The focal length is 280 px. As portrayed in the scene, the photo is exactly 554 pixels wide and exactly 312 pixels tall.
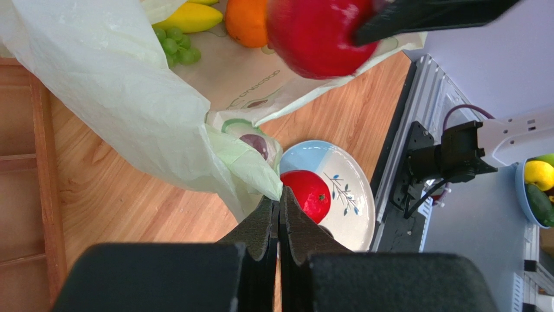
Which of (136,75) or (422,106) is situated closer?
(136,75)

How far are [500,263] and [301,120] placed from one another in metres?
0.615

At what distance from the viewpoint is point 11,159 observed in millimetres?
230

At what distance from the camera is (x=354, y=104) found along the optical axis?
51.9cm

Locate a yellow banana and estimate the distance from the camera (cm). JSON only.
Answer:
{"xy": [188, 17], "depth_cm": 34.7}

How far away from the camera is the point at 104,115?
0.131 m

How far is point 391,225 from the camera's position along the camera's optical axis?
0.499 m

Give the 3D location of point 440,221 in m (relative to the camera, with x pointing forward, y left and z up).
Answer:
(0.572, -0.327, -0.129)

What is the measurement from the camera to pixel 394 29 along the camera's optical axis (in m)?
0.144

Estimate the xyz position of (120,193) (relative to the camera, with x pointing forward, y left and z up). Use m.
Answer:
(0.304, 0.175, -0.038)

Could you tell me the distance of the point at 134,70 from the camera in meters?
0.128

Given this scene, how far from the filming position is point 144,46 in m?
0.140

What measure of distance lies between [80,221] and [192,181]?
0.738ft

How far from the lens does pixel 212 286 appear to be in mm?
31

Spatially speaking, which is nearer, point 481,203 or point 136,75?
point 136,75

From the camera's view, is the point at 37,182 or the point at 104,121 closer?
the point at 104,121

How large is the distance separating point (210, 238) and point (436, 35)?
665 mm

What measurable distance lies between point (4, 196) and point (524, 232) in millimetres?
1046
